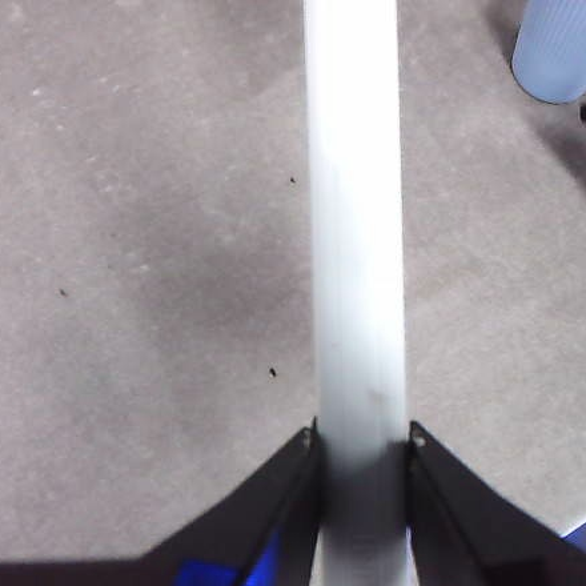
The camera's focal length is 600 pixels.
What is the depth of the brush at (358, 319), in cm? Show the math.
Physical span: about 1.8 cm
Edges: (314, 320), (404, 318)
Apparent span = sqrt((404 - 314)^2 + (320 - 318)^2) = 90 px
Distance = focal length * physical span / apparent span = 600 * 1.8 / 90 = 12.0 cm
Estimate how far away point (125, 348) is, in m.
0.33
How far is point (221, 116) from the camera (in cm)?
38.4
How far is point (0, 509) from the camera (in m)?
0.30
